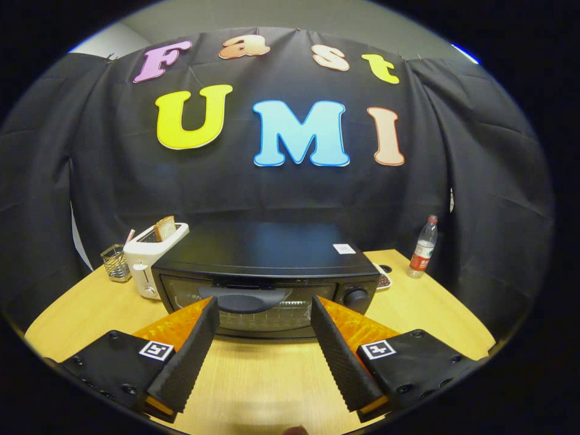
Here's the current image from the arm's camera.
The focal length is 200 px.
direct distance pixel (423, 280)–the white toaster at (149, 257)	0.72m
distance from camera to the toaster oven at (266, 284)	0.21m
